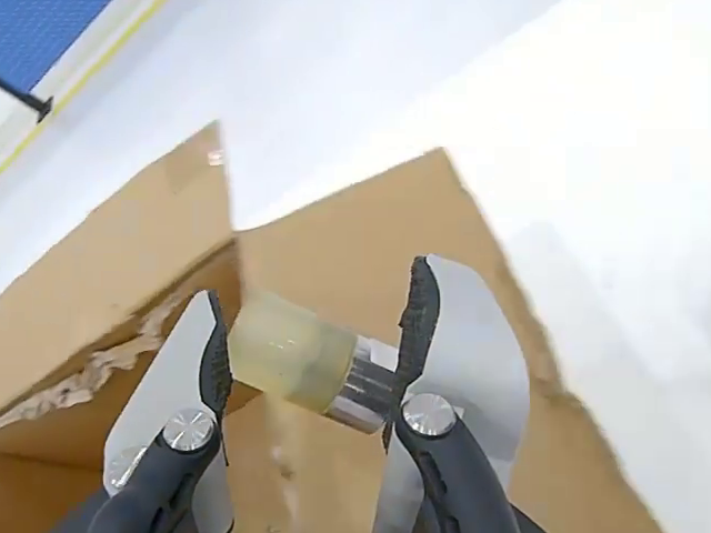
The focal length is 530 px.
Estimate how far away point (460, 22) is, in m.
1.37
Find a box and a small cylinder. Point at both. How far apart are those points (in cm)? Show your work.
Box: at (68, 341), depth: about 35.4 cm
Small cylinder: at (286, 353), depth: about 12.3 cm
Gap across the image: about 16.2 cm
Depth gap = 35.4 - 12.3 = 23.1 cm
Distance = sqrt(gap across the image^2 + depth gap^2) = sqrt(16.2^2 + 23.1^2) = 28.2 cm
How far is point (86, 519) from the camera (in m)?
0.08
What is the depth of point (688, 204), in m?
0.31
